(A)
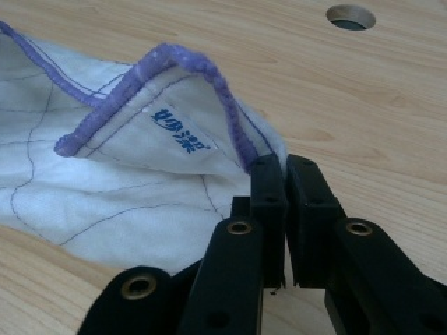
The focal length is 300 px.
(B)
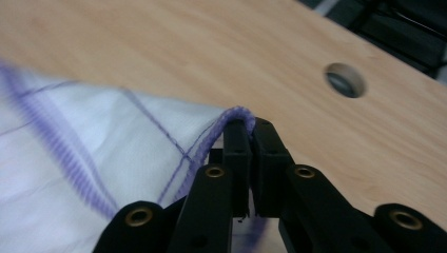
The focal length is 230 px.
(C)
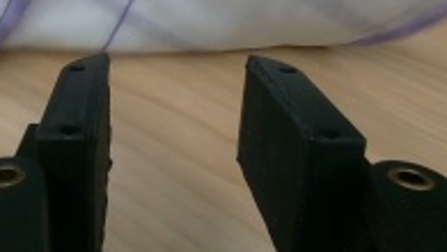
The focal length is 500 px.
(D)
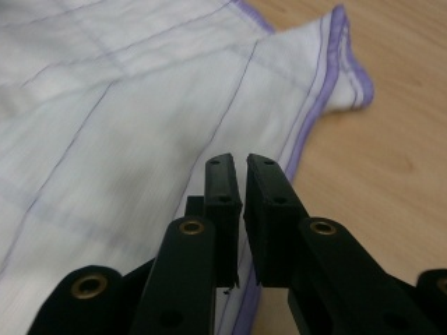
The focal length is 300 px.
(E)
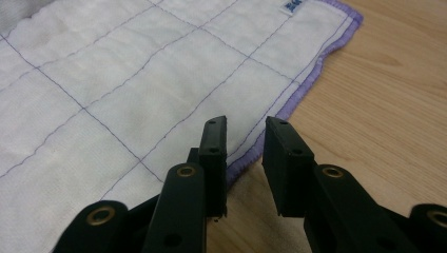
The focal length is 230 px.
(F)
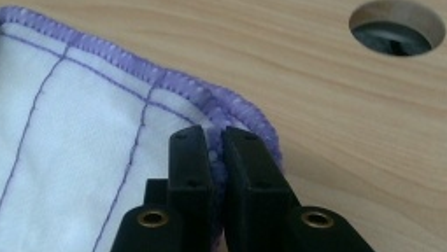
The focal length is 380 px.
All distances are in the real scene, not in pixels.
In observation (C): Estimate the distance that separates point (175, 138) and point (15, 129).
6.0 cm
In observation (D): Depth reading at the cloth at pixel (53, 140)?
The depth is 13.6 cm.
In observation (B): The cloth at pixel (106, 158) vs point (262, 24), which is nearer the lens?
That would be the cloth at pixel (106, 158).
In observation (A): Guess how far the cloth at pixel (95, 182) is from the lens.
The camera is 19.1 cm from the cloth at pixel (95, 182).
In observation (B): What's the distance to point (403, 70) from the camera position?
I'd say 27.9 cm.
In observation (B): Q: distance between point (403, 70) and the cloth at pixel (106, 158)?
roughly 33.9 cm
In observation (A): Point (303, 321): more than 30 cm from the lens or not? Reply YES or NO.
NO.
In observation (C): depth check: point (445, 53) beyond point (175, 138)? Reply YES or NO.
YES.
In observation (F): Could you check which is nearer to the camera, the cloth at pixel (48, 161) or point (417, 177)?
The cloth at pixel (48, 161), I think.
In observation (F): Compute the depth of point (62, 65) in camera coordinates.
Roughly 12.0 cm.
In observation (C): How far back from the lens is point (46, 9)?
Point (46, 9) sits about 18.2 cm away.
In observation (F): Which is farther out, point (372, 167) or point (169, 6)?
Point (169, 6) is further away.
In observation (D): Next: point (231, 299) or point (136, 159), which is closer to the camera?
It looks like point (231, 299) is nearer.
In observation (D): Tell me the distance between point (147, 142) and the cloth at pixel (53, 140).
About 4.4 cm.
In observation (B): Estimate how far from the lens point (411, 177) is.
About 20.7 cm.
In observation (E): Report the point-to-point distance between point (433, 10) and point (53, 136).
It's about 30.4 cm.
